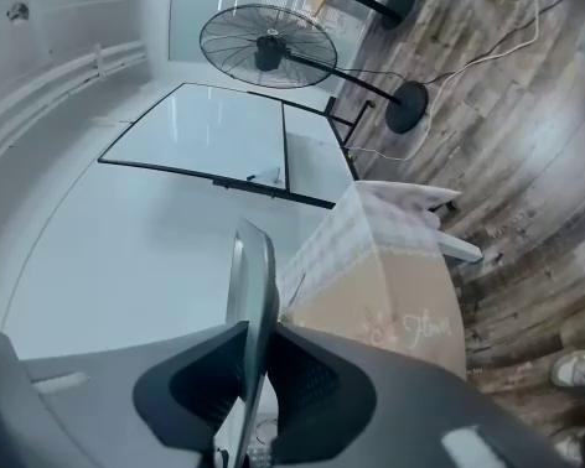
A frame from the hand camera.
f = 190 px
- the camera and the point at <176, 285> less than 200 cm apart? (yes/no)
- Yes
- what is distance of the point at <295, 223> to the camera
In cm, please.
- 112.1 cm
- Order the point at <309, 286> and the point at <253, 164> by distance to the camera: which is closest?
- The point at <309, 286>
